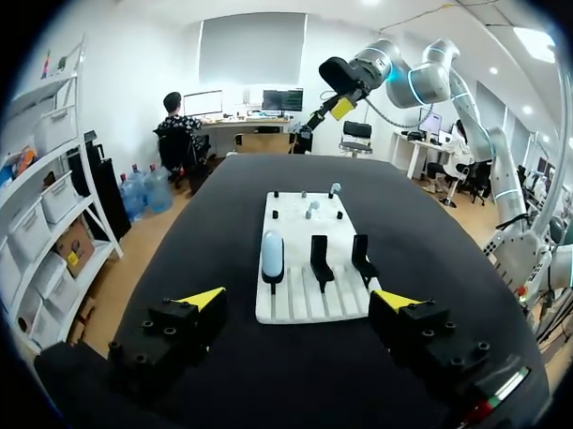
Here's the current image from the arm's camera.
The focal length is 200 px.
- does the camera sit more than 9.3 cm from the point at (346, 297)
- Yes.
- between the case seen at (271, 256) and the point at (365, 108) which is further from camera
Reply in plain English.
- The point at (365, 108) is the more distant one.
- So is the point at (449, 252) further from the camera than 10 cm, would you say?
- Yes.
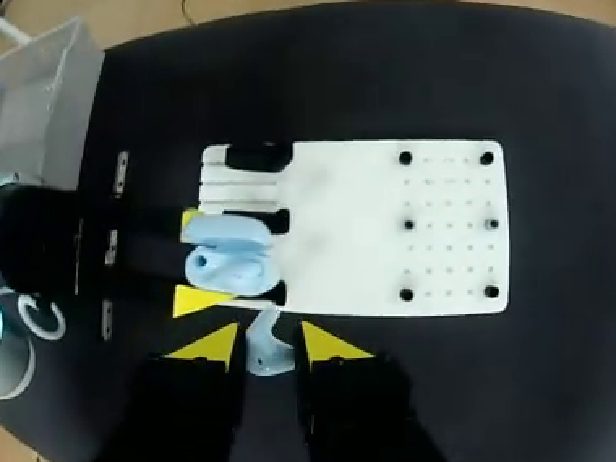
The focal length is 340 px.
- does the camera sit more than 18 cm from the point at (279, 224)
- Yes.
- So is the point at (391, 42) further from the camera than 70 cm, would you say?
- No.
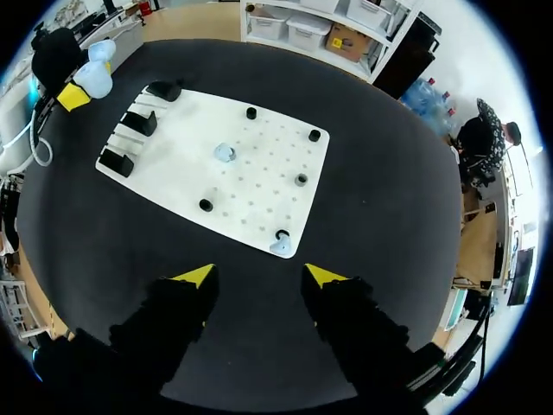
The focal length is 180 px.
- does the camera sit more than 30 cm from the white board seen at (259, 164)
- No.
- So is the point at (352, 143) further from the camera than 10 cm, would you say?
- Yes.
